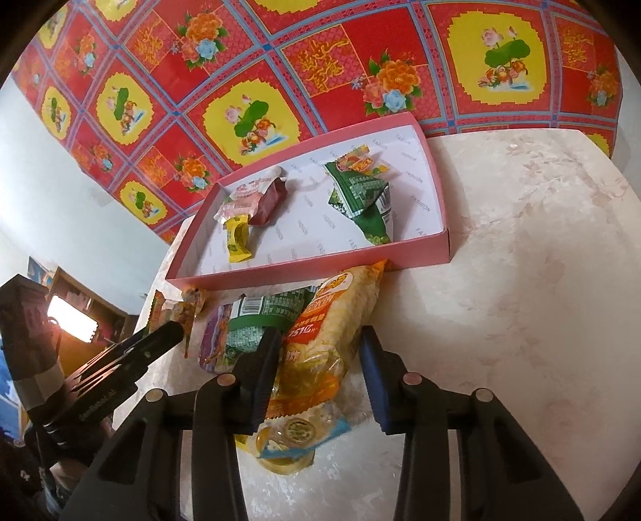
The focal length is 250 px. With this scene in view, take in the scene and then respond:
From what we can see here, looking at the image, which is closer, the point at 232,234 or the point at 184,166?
the point at 232,234

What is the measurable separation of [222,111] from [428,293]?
0.290 metres

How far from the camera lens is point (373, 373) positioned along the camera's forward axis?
8.6 cm

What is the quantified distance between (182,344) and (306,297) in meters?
0.117

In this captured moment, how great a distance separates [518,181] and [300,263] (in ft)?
0.629

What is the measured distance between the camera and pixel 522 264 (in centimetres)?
11.9

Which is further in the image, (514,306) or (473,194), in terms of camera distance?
(473,194)

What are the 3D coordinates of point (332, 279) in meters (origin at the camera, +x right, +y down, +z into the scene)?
(0.006, 0.006, 0.137)

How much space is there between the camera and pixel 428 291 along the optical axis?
5.65 inches

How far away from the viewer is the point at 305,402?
93 mm

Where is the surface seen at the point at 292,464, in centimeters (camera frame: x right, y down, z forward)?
(-1.6, 11.1, 10.7)

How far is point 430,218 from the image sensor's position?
170mm

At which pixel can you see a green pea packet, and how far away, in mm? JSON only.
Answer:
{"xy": [268, 316], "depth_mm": 148}

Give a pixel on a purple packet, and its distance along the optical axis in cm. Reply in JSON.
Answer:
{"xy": [212, 340], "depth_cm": 18.2}

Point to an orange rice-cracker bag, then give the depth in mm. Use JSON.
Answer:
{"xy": [328, 324], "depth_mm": 107}

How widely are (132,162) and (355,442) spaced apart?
468mm

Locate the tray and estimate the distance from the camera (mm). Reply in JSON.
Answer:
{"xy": [304, 272], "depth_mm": 177}

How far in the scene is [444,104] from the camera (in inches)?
7.62

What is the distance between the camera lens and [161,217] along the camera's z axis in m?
0.415

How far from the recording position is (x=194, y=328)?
0.225 metres

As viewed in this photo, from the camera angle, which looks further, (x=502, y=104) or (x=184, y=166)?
(x=184, y=166)
